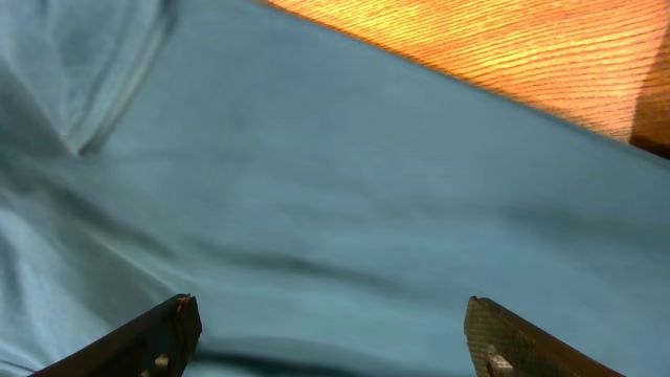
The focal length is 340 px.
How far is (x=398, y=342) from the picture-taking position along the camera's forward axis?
0.247 m

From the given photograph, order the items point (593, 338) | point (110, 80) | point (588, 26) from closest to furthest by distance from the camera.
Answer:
point (588, 26), point (593, 338), point (110, 80)

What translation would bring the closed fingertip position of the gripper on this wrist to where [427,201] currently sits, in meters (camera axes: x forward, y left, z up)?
(0.127, -0.063, 0.026)

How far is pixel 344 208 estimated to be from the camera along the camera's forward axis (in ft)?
0.786

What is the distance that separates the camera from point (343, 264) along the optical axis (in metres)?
0.248

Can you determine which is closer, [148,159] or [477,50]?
[477,50]

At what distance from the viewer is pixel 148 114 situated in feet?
0.903

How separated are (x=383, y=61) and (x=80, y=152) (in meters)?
0.282

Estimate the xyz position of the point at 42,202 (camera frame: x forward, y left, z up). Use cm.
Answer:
(33.5, 28.8, -1.5)

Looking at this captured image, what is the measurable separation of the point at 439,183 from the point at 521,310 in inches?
3.83

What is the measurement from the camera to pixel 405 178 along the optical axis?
0.223 meters

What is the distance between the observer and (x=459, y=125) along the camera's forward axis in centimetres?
20.7

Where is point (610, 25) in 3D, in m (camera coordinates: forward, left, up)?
(0.176, -0.146, 0.084)

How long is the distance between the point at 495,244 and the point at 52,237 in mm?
406

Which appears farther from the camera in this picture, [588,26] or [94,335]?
[94,335]

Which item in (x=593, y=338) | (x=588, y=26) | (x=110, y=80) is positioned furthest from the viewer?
(x=110, y=80)

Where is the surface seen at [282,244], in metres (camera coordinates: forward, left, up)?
(0.260, 0.038, -0.044)

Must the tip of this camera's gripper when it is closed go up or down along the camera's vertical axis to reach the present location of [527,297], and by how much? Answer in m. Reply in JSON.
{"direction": "down", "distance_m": 0.035}

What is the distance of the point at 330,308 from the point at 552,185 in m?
0.172

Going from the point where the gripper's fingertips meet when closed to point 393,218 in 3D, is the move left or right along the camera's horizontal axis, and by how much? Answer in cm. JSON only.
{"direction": "right", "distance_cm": 4.2}

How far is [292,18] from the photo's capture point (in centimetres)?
22.5

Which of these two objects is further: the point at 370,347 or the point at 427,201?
the point at 370,347

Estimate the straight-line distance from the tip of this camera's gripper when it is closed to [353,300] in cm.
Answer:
16.5

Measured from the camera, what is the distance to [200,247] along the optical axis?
28.5cm

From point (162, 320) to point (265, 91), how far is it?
0.192m

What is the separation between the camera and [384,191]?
0.750ft

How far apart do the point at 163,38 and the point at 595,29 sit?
0.281 m
